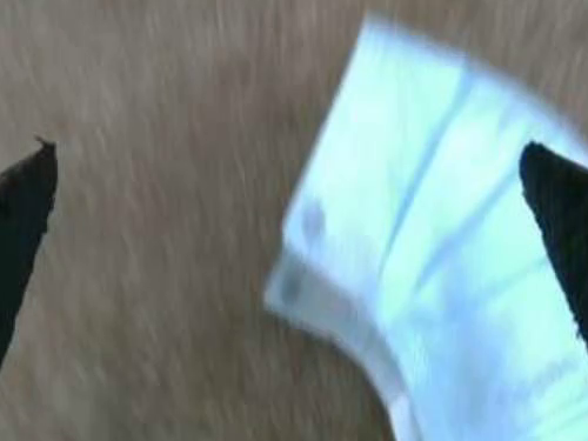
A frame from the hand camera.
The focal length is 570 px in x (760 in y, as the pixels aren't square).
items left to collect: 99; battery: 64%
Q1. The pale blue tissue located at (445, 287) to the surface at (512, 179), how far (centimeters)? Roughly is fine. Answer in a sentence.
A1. From the pale blue tissue located at (445, 287) to the surface at (512, 179) it is 3 cm.

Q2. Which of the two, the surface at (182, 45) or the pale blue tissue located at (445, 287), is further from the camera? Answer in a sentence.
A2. As for the surface at (182, 45) and the pale blue tissue located at (445, 287), the farther away is the surface at (182, 45).

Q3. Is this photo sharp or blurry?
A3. Blurry, with motion streaks

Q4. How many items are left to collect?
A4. There are 99 items left to collect.

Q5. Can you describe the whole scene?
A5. A pale, bluish-white item with creases and a folded-looking edge lies on a brown surface. Dark gripper tips poke in from the left and right sides, and the view is smeared by blur.

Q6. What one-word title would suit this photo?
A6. Pickup

